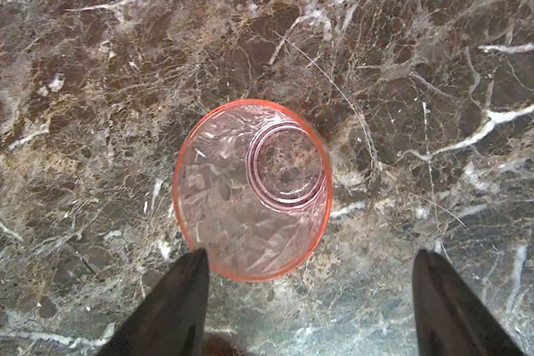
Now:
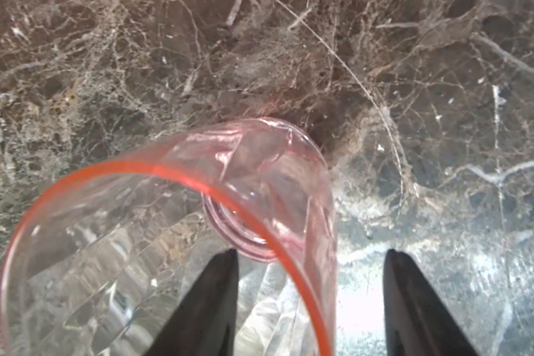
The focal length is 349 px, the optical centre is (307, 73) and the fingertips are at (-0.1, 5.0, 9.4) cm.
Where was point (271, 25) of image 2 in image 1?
[295, 65]
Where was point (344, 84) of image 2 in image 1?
[338, 100]
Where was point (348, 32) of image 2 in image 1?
[341, 70]
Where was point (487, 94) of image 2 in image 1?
[419, 107]
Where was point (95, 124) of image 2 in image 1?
[176, 124]
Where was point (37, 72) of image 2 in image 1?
[142, 90]
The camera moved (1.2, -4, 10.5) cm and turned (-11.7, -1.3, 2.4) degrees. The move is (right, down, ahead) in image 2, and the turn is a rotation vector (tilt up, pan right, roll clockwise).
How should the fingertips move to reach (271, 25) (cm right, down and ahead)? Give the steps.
Same point in image 1: (295, 65)
Lens distortion: small, but non-square pixels can throw off triangulation
Estimated depth ≈ 16.0 cm
Right of the camera ≈ -1.7 cm
Down from the camera ≈ -2.0 cm
From the fingertips = (right, down, depth) - fingertips = (-1.7, -2.0, 16.0) - (-0.1, 5.0, 9.4) = (-1.6, -7.0, 6.6) cm
Between the fingers? no
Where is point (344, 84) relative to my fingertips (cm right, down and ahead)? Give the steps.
Same point in image 1: (338, 100)
Lens distortion: small
With the camera's turn undone = (338, 100) rotated by (11.7, 1.3, -2.4) degrees = (346, 27)
Shift in y = 27 - 84 = -57 px
Pixels from centre = 27 - 73 = -46 px
Depth = (focal length · move down - pixels from centre · move ahead) / shift = (349 · (-4) - (-46) · 10.5) / (-57) = (-1396 - (-483)) / (-57) = -913 / (-57) = 16.0 cm
Right of the camera = (x - centre x) · depth / focal length = (344 - 307) · 16.0 / 349 = 1.7 cm
Down from the camera = (y - centre y) · depth / focal length = (84 - 73) · 16.0 / 349 = 0.5 cm
From the fingertips = (right, down, depth) - fingertips = (1.7, 0.5, 16.0) - (-0.1, 5.0, 9.4) = (1.8, -4.5, 6.6) cm
Between the fingers? no
